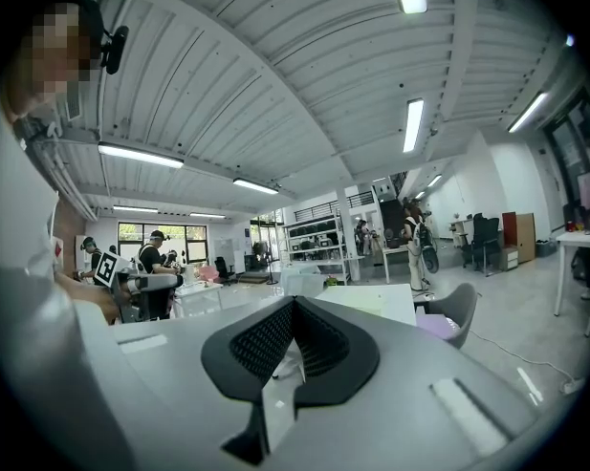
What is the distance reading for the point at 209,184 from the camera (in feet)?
10.364

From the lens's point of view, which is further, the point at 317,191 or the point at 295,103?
the point at 317,191

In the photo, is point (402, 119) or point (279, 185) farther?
point (279, 185)

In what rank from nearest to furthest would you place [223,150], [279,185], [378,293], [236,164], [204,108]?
[378,293]
[204,108]
[223,150]
[236,164]
[279,185]

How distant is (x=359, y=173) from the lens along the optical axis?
12.099ft

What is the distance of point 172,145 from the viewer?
1611mm

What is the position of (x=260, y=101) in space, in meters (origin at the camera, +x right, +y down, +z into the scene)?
(-0.423, -1.620, 1.317)

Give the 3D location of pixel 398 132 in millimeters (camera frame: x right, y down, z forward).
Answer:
(1912, -1870, 1930)

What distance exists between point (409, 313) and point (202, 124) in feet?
9.259

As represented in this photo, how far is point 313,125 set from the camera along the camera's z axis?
1.650 m

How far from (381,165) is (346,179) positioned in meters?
1.040

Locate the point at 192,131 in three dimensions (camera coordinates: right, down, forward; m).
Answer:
(-1.474, -1.469, 1.500)

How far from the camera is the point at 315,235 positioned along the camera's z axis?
4.186m

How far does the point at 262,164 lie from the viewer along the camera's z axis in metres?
2.789

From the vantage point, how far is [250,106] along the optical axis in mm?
1359

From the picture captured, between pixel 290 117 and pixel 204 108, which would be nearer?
pixel 204 108

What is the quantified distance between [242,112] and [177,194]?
317.6 centimetres

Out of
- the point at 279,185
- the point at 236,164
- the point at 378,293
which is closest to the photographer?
the point at 378,293

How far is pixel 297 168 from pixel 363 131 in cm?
164.7

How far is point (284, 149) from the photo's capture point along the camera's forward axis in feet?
7.842

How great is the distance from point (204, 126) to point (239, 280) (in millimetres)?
5581

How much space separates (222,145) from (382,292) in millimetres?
2857

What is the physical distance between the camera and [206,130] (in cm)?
156.6
